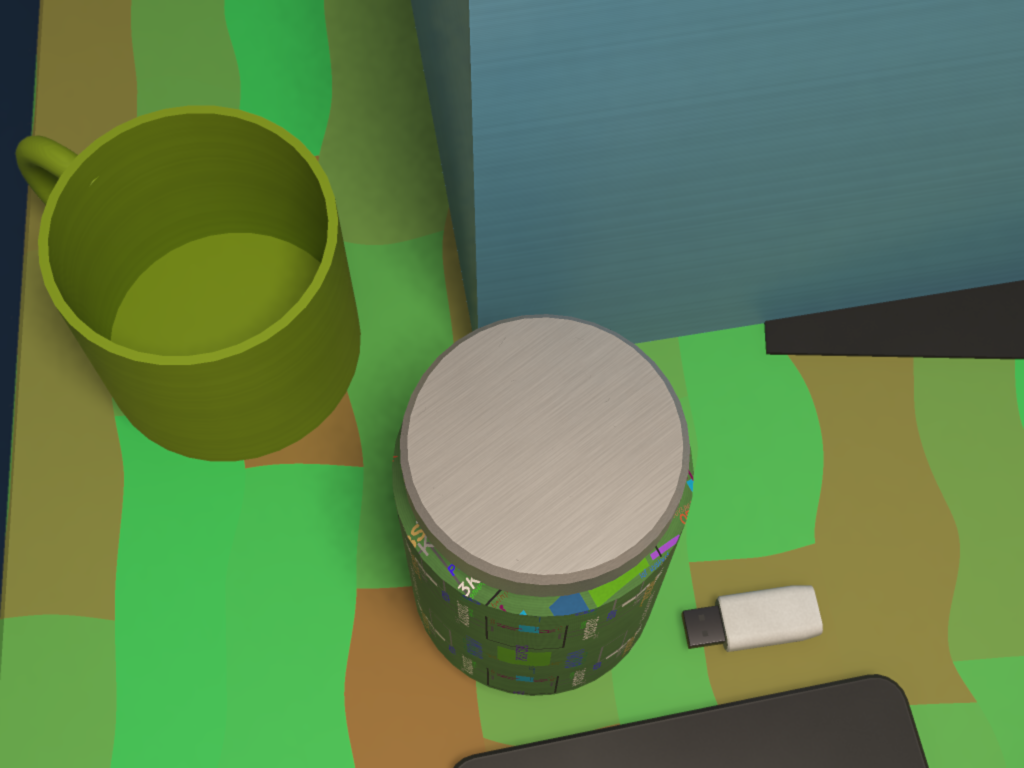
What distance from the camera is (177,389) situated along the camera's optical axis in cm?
43.8

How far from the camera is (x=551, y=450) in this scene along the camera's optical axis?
1.190 feet

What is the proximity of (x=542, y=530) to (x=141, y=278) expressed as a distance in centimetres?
23.0

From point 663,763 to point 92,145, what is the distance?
264 millimetres

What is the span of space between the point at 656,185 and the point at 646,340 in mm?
108

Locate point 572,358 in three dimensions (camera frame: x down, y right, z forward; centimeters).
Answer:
(-0.7, 1.6, 37.3)

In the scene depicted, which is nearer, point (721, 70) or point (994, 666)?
point (721, 70)

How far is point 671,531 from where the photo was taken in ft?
1.223

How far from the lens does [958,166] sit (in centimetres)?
43.7

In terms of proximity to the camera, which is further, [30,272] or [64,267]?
[30,272]

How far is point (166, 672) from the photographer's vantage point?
0.465 m

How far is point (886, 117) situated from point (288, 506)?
0.763 feet

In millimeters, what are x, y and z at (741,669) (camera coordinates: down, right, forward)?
(93, 75, 468)

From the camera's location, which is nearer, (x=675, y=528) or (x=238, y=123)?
(x=675, y=528)

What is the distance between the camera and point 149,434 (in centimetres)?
49.1

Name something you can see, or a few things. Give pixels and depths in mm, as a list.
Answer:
- jar [540, 499]: 357 mm

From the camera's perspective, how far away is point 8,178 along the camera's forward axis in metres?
1.592

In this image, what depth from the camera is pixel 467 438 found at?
364 mm
